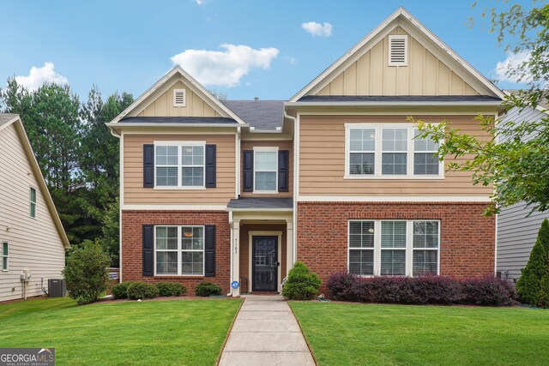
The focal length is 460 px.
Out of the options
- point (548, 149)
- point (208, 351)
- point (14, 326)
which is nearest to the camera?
point (548, 149)

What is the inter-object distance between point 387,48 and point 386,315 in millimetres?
7929

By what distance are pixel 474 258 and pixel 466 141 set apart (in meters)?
8.26

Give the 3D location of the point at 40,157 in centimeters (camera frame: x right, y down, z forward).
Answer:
(-1623, -179, 3178)

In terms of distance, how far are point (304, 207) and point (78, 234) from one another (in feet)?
79.3

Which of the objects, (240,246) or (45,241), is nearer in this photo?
(240,246)

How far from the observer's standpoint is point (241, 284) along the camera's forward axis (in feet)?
52.0

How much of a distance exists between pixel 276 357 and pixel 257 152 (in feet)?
33.2

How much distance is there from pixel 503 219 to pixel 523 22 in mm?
14121

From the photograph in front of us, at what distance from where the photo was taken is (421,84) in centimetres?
1370

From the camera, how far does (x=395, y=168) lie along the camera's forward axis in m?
13.5

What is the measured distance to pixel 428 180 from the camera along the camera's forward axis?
13.4 m

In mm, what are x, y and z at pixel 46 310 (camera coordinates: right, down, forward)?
(-6572, 3688, 13211)

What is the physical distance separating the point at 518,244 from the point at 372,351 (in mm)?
13301

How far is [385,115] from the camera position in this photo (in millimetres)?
13461

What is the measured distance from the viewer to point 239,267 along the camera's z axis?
16016 millimetres

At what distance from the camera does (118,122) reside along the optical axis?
1520cm

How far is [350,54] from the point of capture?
1340 centimetres

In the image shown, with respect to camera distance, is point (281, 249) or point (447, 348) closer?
point (447, 348)

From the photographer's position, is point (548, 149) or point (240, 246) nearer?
point (548, 149)

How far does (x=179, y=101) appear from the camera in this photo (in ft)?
51.1

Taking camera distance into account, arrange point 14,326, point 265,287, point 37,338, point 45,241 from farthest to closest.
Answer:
point 45,241 > point 265,287 > point 14,326 > point 37,338

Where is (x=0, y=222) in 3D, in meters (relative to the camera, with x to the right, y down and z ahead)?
(-9.93, 1.43, 16.59)
